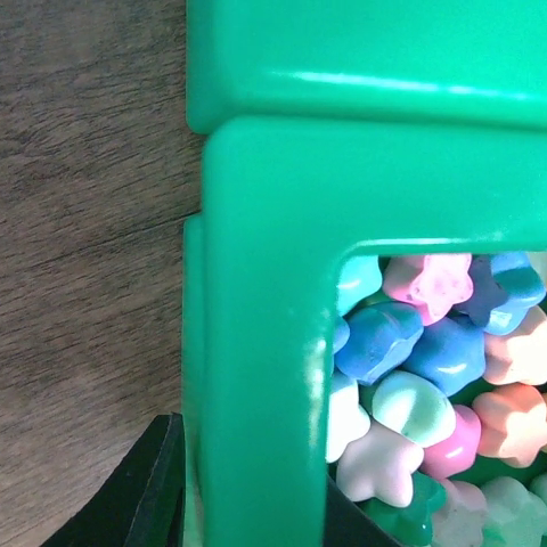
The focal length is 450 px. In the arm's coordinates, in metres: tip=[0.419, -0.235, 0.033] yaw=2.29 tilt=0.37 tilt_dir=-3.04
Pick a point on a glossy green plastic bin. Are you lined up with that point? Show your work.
Glossy green plastic bin: pixel (376, 128)
Where the gripper would land: (199, 397)
Error right in the image ≈ 0.010 m
Error up in the image ≈ 0.057 m
Image right, in the arm's axes = (cos(yaw), sin(yaw)) = (cos(2.29), sin(2.29)) = (-0.659, 0.752)
Image up, in the arm's axes = (-sin(yaw), cos(yaw)) = (-0.752, -0.659)
Move = error right * image right + error up * image up = 0.010 * (-0.659, 0.752) + 0.057 * (-0.752, -0.659) = (-0.049, -0.030) m
Target = tip + move = (0.419, -0.235) + (-0.049, -0.030) = (0.370, -0.265) m
Distance to move = sqrt((-0.049)^2 + (-0.030)^2) = 0.057 m
Lined up (within 0.02 m)? 0.057 >= 0.02, so no
